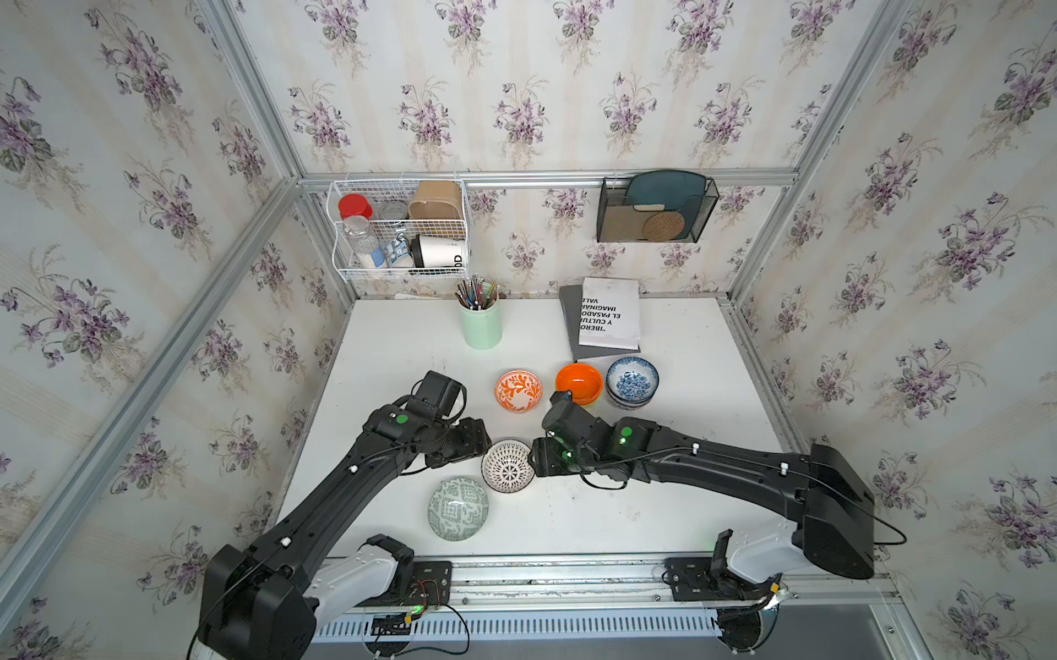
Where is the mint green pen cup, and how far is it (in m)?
(482, 328), 1.053 m
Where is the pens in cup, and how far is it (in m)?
(475, 292), 1.042 m
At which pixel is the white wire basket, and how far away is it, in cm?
(386, 229), 95.5 cm
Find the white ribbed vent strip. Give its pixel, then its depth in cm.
(699, 625), 71.0 cm
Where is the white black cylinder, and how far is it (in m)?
(427, 251), 0.943 m
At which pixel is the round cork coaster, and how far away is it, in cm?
(658, 226), 99.0 cm
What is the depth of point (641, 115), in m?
0.892
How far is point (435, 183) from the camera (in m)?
0.943
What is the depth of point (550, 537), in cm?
81.7
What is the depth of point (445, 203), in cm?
90.0
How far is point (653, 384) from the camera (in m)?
0.942
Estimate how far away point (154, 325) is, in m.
0.633
